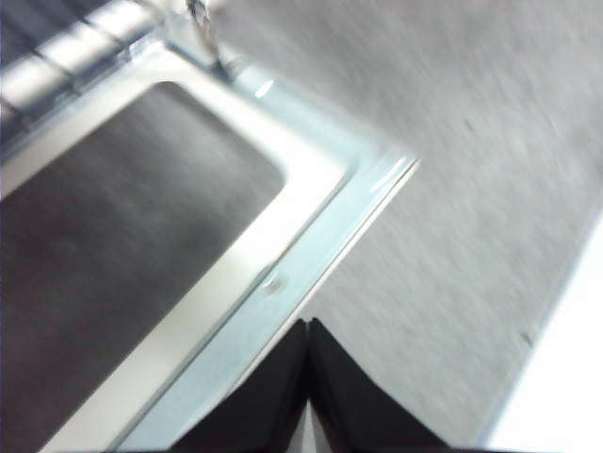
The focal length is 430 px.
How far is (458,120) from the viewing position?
1.096 feet

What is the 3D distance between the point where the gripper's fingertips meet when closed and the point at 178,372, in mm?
138

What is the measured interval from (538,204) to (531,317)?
0.089 metres

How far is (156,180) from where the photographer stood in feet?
0.839

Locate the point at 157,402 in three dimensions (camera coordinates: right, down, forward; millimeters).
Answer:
(-79, 92, 225)

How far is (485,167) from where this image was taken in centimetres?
32.9

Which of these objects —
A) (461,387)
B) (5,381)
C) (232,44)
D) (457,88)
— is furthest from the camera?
(457,88)

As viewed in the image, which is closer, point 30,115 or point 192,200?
point 30,115

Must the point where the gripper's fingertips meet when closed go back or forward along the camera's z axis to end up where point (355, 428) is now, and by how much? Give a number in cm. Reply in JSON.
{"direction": "back", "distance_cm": 5.4}

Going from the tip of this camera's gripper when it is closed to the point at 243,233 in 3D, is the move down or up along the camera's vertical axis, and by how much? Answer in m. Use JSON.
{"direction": "up", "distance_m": 0.026}

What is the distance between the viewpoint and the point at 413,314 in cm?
27.9

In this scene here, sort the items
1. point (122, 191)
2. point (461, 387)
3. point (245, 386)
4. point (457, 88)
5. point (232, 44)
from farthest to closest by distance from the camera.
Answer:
point (457, 88)
point (232, 44)
point (461, 387)
point (122, 191)
point (245, 386)

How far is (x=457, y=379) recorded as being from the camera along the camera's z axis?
0.905 ft

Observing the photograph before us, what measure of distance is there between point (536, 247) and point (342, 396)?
0.964 feet

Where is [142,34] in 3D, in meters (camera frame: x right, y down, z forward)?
(-0.092, -0.106, 0.238)

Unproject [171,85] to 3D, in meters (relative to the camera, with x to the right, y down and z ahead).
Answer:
(-0.088, -0.091, 0.275)

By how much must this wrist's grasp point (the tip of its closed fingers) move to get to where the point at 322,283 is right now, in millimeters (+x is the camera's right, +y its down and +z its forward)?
(8, 6, 144)

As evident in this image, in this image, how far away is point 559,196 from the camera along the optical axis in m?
0.342

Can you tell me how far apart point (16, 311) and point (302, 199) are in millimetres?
168

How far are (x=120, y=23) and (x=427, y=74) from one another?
8.79 inches

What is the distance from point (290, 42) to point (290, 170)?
0.099 metres

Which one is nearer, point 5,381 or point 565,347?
point 5,381

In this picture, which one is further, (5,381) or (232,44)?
(232,44)

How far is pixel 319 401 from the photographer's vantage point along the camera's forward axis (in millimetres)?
93

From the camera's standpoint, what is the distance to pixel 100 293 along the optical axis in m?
0.231

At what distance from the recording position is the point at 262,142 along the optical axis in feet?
0.925

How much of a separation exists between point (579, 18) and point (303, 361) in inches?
18.44
